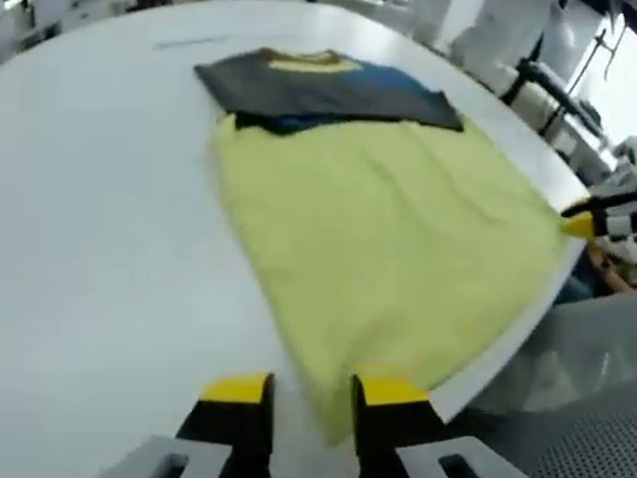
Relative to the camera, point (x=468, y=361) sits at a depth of 13.9 centimeters.
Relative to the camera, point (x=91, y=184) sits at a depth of 15.2 centimeters.
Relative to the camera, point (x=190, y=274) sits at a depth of 13.4 centimeters.
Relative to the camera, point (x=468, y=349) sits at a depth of 14.3 centimeters.
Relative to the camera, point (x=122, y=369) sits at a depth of 9.7 centimeters.
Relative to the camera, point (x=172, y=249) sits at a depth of 14.0 centimeters.
